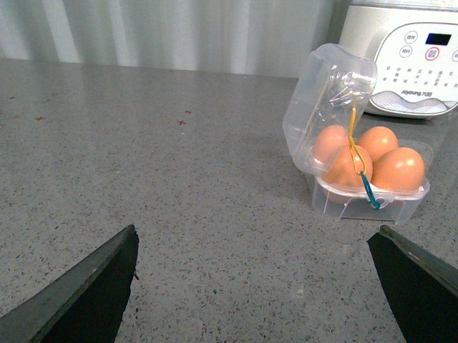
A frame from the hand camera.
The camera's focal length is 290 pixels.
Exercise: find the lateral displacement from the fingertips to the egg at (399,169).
Just about 0.138 m to the right.

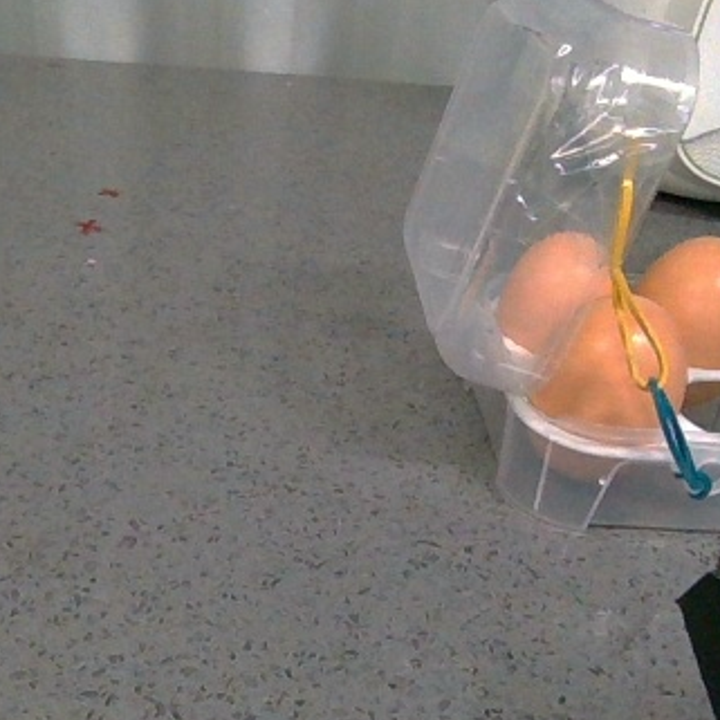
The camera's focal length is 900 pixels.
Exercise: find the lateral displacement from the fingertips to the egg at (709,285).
Just about 0.140 m to the right.

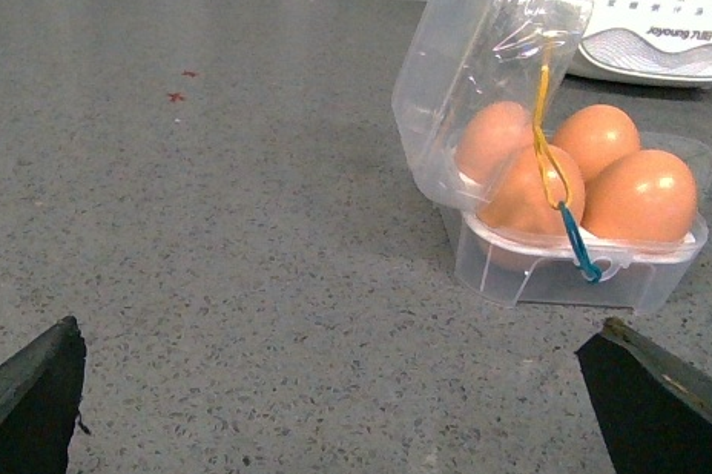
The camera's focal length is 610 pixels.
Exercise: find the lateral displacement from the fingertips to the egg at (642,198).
Just about 0.137 m to the right.

